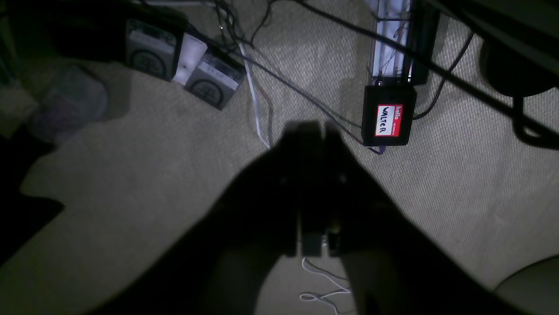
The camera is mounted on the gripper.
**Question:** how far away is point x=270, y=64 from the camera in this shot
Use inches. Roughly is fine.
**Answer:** 25

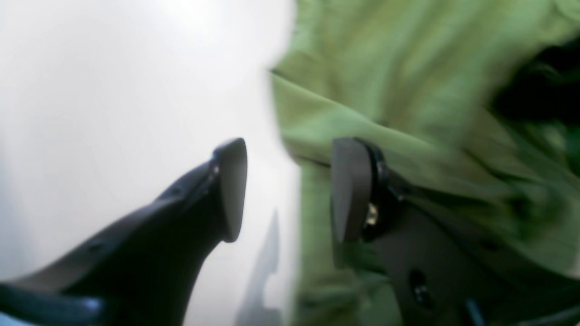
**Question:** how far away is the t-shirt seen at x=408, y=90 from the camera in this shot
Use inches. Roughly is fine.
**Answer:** 7

